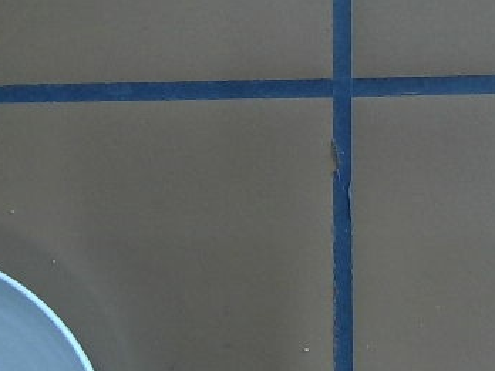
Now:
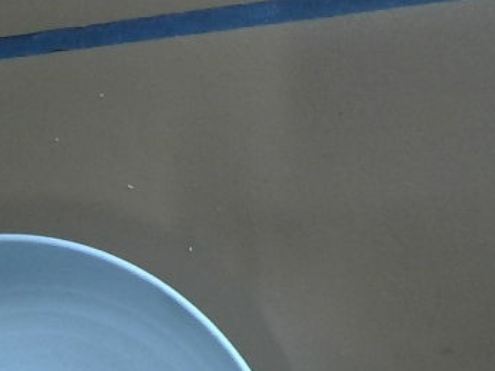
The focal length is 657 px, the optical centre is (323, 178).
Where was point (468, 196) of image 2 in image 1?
[252, 240]
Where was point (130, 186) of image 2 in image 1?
[12, 210]
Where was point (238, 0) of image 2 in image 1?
[101, 80]
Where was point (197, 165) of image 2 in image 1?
[62, 200]
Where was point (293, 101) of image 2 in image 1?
[136, 160]
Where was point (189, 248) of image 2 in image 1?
[53, 259]
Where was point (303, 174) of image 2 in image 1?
[139, 213]
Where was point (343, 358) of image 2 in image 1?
[156, 345]
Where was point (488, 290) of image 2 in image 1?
[259, 306]
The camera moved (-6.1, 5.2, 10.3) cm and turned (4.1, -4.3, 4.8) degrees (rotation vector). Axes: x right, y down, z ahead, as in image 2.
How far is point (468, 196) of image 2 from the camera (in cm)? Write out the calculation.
Match in image 1: (252, 240)
Lens distortion: small
Without the rotation = (252, 240) rotated by (-4.1, 4.3, -4.8) degrees = (309, 291)
Parallax in x = 309 − 468 = -159 px
Pixels from centre = 309 − 323 = -14 px
Depth = (focal length × move right − pixels from centre × move ahead) / parallax = (657 × (-6.1) − (-14) × 10.3) / (-159) = (-4007.7 − (-144.2)) / (-159) = -3863.5 / (-159) = 24.3 cm
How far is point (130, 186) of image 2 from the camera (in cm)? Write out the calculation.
Match in image 1: (12, 210)
Lens distortion: small
Without the rotation = (12, 210) rotated by (-4.1, 4.3, -4.8) degrees = (74, 279)
Parallax in y = 279 − 186 = 93 px
Pixels from centre = 279 − 178 = 101 px
Depth = (focal length × move down − pixels from centre × move ahead) / parallax = (657 × 5.2 − 101 × 10.3) / 93 = (3416.4 − 1040.3) / 93 = 2376.1 / 93 = 25.5 cm
